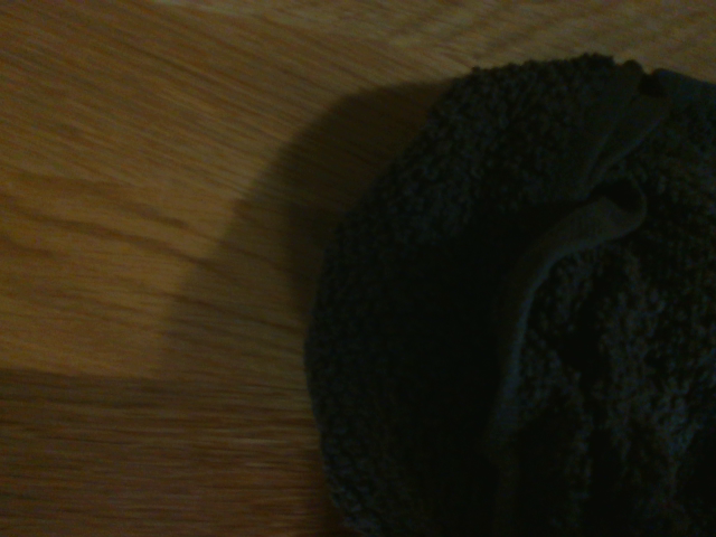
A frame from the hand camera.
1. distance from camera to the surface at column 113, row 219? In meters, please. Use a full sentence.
Relative to the camera, the surface at column 113, row 219 sits at a depth of 0.155 meters.
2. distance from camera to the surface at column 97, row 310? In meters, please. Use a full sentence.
Relative to the camera, the surface at column 97, row 310 sits at a depth of 0.155 meters.
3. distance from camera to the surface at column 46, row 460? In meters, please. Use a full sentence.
Relative to the camera, the surface at column 46, row 460 sits at a depth of 0.154 meters.
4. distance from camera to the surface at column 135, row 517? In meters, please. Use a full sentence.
Relative to the camera, the surface at column 135, row 517 sits at a depth of 0.159 meters.
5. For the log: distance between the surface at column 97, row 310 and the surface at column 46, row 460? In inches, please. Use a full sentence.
The distance separating the surface at column 97, row 310 and the surface at column 46, row 460 is roughly 1.4 inches.
